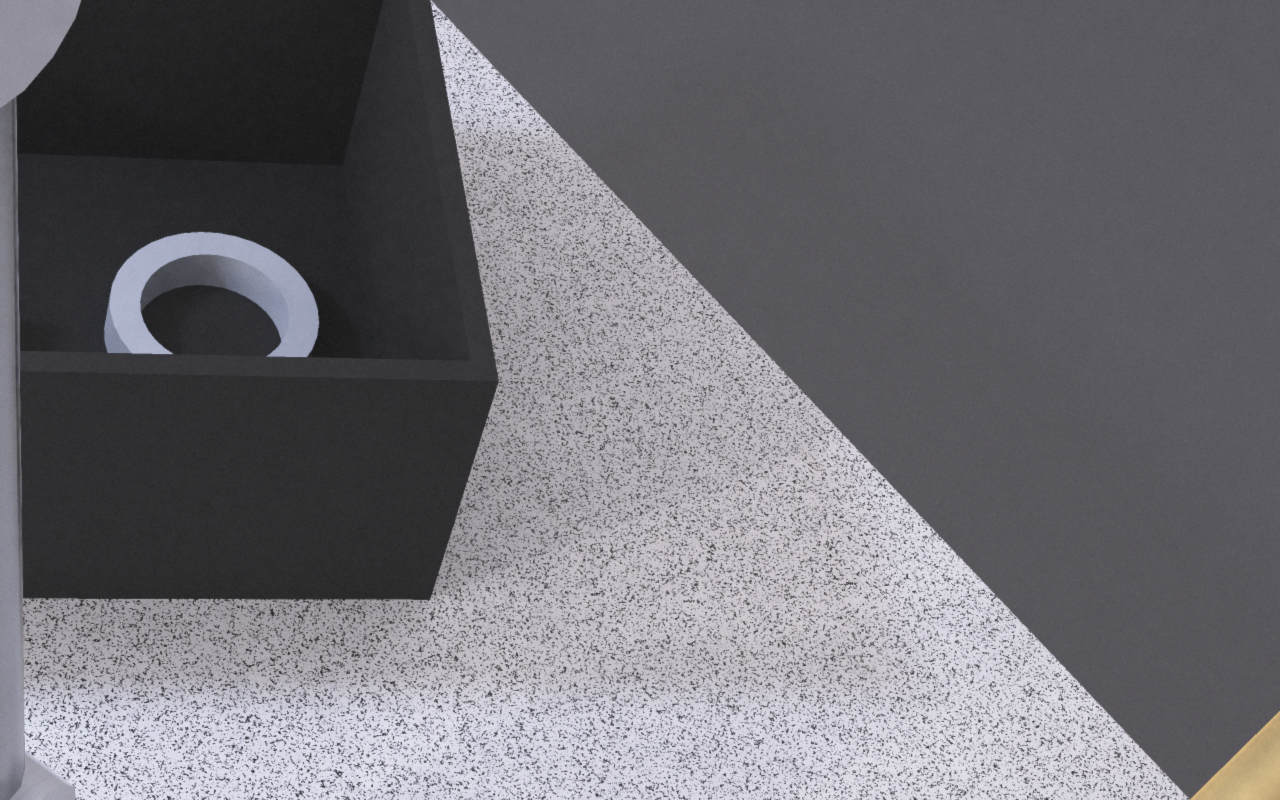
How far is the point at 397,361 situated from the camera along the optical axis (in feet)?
5.281

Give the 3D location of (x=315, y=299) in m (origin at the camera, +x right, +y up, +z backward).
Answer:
(-0.170, 0.053, -1.847)

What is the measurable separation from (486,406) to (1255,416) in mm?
1421

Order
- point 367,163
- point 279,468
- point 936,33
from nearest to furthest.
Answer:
1. point 279,468
2. point 367,163
3. point 936,33

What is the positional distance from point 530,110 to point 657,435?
235 millimetres

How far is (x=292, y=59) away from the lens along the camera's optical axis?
1.842 metres

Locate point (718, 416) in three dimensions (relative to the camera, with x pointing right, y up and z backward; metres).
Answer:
(0.041, -0.009, -1.864)

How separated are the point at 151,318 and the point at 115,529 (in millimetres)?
187

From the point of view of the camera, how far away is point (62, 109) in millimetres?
1843

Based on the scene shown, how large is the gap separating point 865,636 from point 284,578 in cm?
30.0

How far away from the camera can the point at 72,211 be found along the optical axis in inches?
72.70

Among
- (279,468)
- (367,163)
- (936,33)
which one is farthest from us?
(936,33)

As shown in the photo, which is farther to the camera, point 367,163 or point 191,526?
point 367,163

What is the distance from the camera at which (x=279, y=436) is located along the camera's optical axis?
162.2cm

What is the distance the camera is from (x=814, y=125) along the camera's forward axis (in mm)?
3027

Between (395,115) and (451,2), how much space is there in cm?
125.1

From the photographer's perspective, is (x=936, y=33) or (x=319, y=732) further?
(x=936, y=33)

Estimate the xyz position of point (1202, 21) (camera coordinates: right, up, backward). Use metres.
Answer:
(0.516, 0.347, -3.235)

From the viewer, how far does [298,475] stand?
5.403ft

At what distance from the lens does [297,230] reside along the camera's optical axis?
1.875 metres

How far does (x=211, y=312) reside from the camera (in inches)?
71.82

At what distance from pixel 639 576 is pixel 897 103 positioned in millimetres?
1352
